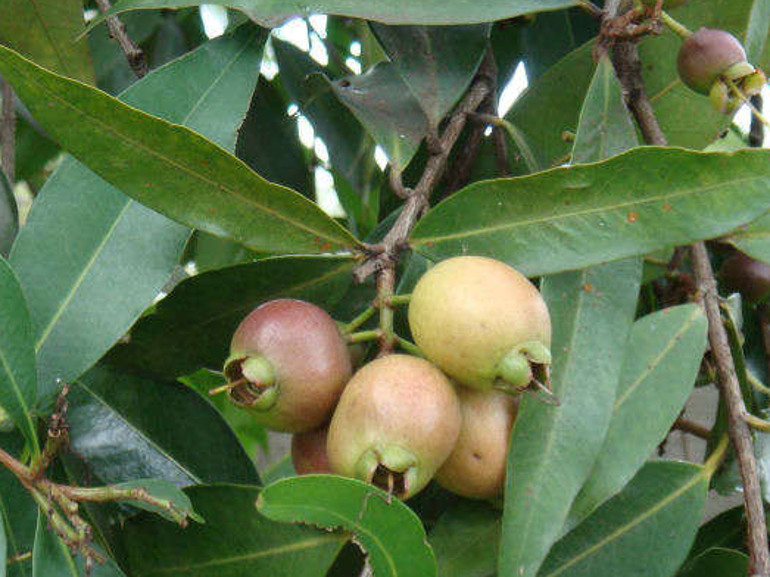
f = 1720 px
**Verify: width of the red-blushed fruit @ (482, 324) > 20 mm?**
yes

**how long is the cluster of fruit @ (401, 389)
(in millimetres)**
81

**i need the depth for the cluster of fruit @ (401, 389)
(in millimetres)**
427

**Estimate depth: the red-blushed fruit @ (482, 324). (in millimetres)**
427

